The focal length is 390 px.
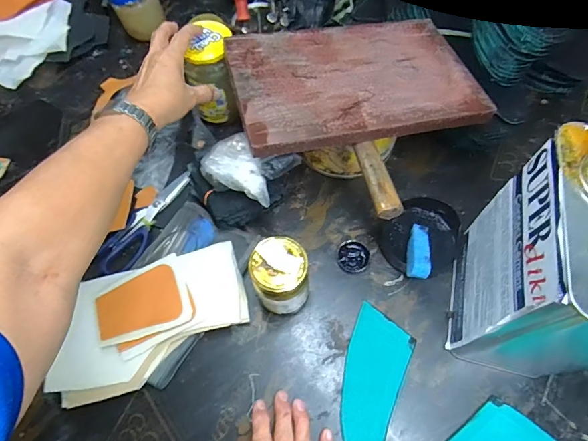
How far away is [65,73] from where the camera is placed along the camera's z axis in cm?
64.2

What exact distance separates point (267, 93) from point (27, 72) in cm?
47.0

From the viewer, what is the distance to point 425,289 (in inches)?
18.85

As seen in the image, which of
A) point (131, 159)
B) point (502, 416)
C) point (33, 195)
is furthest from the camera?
point (502, 416)

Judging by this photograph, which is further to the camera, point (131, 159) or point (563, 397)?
point (563, 397)

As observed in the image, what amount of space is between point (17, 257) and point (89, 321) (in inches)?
8.91

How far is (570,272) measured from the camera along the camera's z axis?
0.830 ft

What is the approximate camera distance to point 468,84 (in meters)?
0.454

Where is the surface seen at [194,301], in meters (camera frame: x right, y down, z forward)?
(-0.114, 0.093, 0.441)

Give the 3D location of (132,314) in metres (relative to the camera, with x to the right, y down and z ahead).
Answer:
(-0.187, 0.109, 0.448)

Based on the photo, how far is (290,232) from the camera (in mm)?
512

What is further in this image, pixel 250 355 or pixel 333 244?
pixel 333 244

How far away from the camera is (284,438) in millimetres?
394

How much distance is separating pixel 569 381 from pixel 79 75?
0.814m

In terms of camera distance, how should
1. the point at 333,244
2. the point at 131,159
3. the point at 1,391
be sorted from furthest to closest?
1. the point at 333,244
2. the point at 131,159
3. the point at 1,391

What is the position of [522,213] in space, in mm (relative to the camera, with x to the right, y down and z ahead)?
(195, -6, 330)

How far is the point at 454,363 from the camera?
17.39 inches

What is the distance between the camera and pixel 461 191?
0.538m

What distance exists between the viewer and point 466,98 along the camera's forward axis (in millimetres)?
441

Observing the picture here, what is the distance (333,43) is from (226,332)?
0.374m

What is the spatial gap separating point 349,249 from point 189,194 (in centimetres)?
22.9

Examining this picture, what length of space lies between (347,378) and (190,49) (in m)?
0.435
